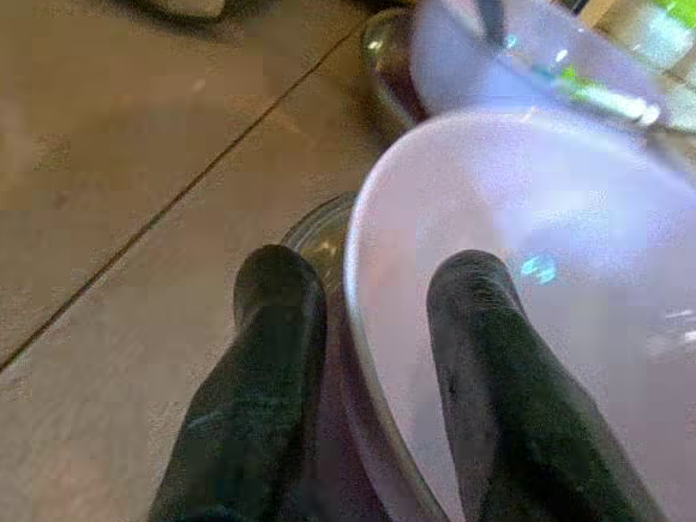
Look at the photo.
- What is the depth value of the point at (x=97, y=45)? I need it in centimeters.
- 20.4 centimeters
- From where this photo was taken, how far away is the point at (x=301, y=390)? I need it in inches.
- 2.5 inches
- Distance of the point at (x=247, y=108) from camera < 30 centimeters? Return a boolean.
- True
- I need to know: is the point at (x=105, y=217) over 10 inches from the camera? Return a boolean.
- False
